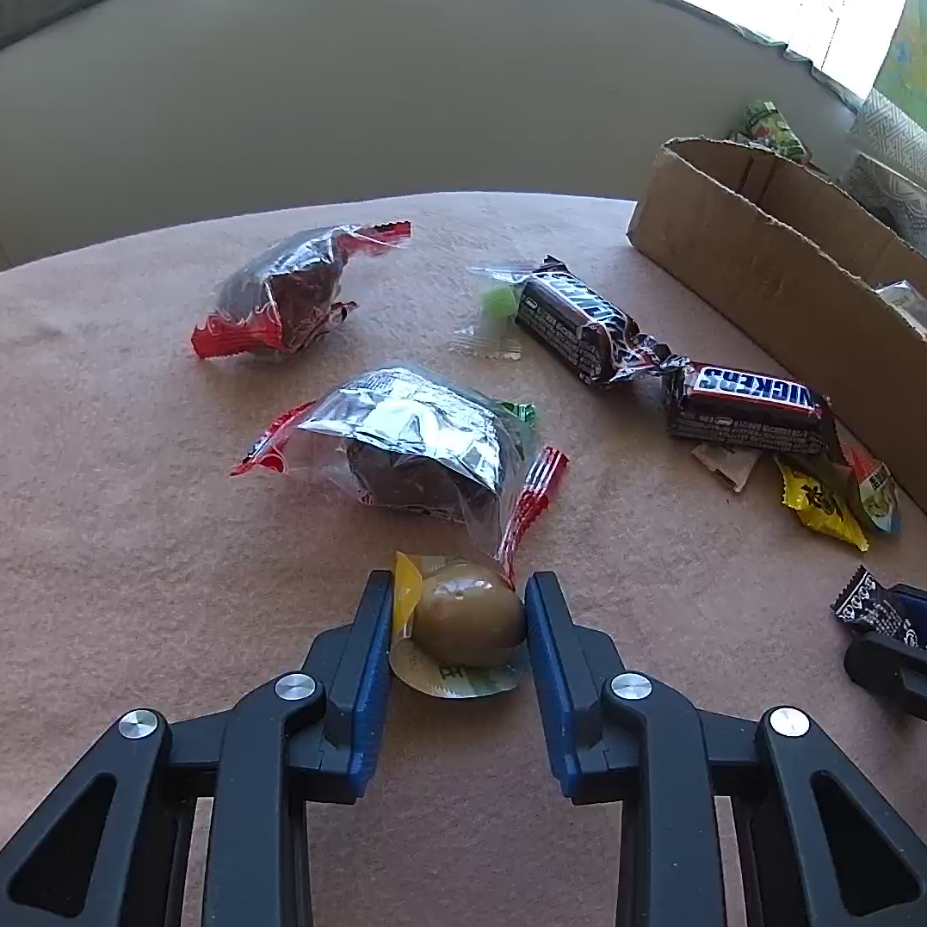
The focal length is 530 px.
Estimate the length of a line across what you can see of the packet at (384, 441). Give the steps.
Actual size ~ 7.2 cm
Edges: (296, 407), (546, 505)
Apparent size = sqrt((546 - 296)**2 + (505 - 407)**2) = 269 px
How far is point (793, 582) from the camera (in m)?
0.143
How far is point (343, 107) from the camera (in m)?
0.518
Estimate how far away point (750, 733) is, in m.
0.068
